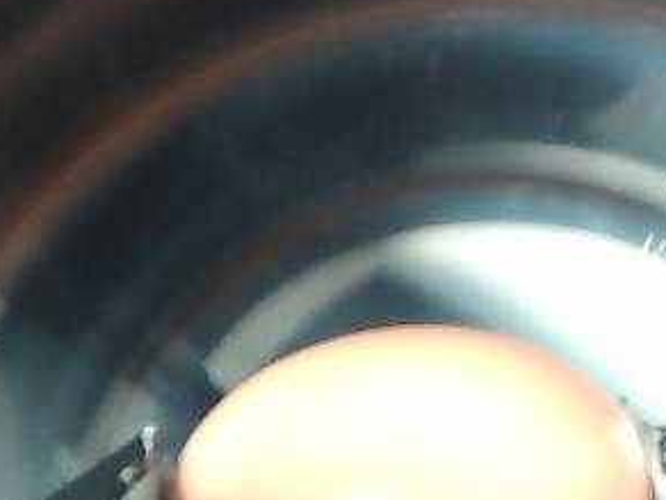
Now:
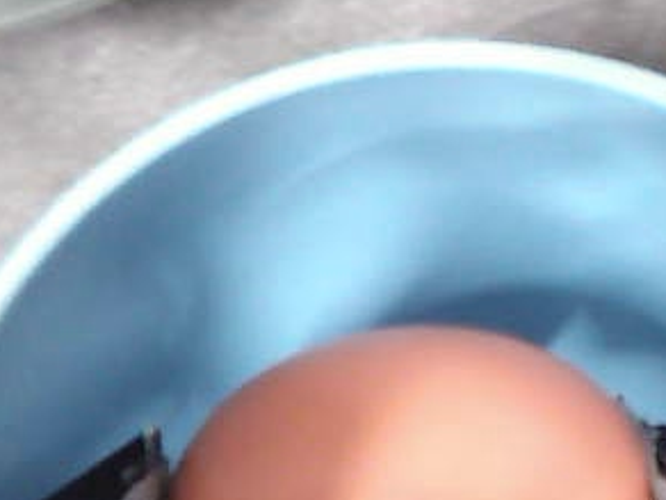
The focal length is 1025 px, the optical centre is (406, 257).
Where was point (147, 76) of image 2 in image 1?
out of view
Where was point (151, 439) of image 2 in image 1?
on the gripper
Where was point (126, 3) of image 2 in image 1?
out of view
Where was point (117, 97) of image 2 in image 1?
out of view
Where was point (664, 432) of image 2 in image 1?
on the gripper
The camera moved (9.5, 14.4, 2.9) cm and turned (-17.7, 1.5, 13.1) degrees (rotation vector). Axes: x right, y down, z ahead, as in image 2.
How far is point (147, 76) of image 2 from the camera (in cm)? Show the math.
Same point in image 1: out of view, so can't triangulate
Estimated depth ~ 16.6 cm
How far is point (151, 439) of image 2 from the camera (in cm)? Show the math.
Same point in image 1: it moves with the camera, so can't triangulate
Estimated depth ~ 12.4 cm
